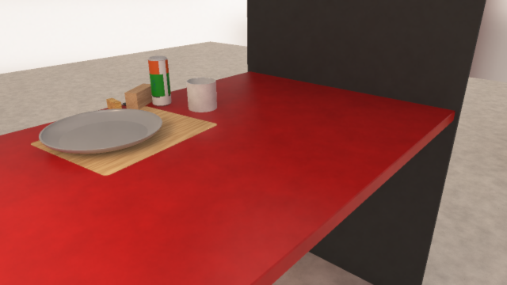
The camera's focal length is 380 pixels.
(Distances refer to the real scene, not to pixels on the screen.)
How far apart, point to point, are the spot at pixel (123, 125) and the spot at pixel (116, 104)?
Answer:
133 millimeters.
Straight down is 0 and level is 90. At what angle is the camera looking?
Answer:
67°.
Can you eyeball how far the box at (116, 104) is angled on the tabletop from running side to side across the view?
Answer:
46°.
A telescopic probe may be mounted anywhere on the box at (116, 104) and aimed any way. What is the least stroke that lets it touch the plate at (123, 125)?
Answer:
52 millimeters.
